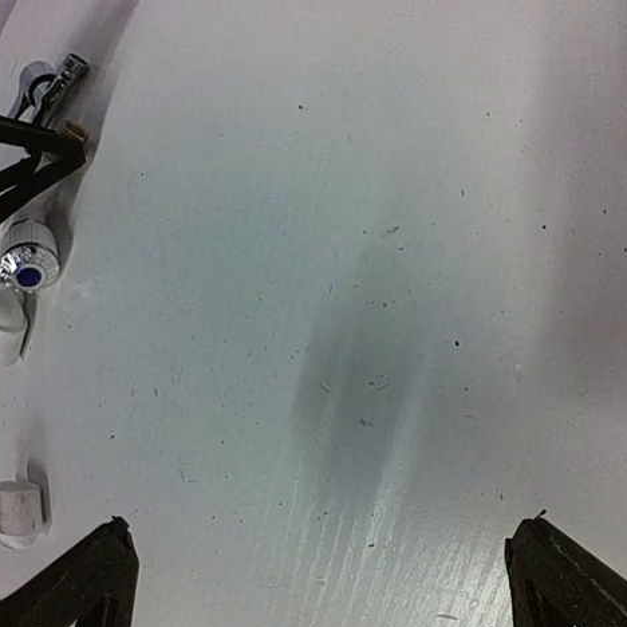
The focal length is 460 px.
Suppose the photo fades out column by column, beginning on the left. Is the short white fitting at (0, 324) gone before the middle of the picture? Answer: yes
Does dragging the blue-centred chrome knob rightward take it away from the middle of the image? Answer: no
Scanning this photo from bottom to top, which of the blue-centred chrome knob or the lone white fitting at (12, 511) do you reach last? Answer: the blue-centred chrome knob
